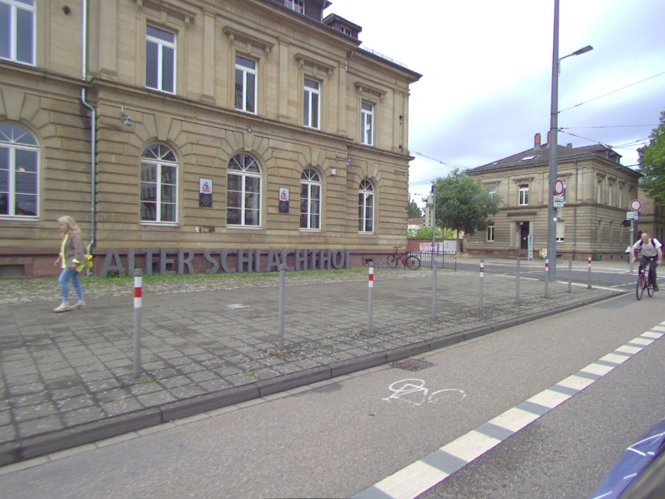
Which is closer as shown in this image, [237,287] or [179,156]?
[237,287]

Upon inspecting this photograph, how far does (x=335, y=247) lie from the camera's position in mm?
18953

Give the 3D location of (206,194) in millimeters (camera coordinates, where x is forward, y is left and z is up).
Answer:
(14592, 4554, 1912)

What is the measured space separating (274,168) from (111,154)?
6146 mm

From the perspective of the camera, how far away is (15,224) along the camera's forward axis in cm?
1137

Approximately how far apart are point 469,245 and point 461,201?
936 cm

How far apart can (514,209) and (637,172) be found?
52.4ft

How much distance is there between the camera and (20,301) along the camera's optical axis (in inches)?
319

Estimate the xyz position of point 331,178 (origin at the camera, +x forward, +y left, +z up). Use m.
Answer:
(18.69, 0.04, 3.08)

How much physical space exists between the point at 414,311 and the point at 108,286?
25.7 ft

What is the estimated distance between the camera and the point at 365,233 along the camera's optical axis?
21.3 meters

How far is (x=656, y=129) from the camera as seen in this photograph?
4972cm

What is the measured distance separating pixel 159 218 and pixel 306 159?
669 centimetres

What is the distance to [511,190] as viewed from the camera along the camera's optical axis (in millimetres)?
46724

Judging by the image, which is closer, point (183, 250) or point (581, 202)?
point (183, 250)

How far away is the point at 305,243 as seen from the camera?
1778 centimetres

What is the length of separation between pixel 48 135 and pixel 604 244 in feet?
154

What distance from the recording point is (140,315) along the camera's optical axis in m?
7.13

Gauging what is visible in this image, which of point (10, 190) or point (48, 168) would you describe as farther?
point (10, 190)

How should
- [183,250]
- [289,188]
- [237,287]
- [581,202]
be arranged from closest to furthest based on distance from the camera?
1. [237,287]
2. [183,250]
3. [289,188]
4. [581,202]

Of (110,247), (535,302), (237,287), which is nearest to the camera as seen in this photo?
(535,302)

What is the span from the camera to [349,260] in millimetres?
20131

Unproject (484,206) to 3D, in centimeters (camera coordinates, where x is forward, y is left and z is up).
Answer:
(4412, -1585, 433)
